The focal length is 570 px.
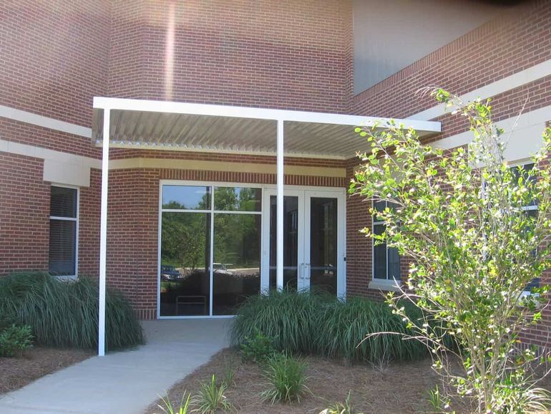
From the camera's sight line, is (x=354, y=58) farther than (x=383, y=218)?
Yes

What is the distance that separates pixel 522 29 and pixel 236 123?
447cm

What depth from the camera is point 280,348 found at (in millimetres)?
7516

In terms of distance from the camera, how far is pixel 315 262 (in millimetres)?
12289

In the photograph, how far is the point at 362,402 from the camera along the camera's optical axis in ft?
19.0

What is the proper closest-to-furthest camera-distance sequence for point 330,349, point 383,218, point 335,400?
1. point 383,218
2. point 335,400
3. point 330,349

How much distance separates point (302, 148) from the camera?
37.9ft

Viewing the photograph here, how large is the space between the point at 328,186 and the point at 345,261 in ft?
5.51

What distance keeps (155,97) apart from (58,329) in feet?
17.4

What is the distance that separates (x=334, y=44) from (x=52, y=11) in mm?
5845

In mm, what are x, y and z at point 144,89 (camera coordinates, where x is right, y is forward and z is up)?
(-2638, 11500, 2363)

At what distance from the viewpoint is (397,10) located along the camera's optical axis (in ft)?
39.0

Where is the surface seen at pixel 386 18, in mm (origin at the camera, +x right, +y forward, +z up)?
(2343, 12062, 3980)

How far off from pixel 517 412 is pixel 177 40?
964cm

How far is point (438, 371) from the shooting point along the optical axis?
22.5ft

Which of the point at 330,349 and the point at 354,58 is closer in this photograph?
the point at 330,349

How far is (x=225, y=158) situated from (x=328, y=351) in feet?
17.7

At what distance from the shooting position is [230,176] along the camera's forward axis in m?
11.7

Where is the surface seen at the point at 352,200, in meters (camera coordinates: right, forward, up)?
(1.64, 12.16, 0.13)

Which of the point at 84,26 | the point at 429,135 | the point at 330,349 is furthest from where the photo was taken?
the point at 84,26

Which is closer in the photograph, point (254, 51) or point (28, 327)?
point (28, 327)

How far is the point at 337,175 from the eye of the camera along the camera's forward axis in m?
12.4

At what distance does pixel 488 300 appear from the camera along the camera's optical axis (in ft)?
14.4
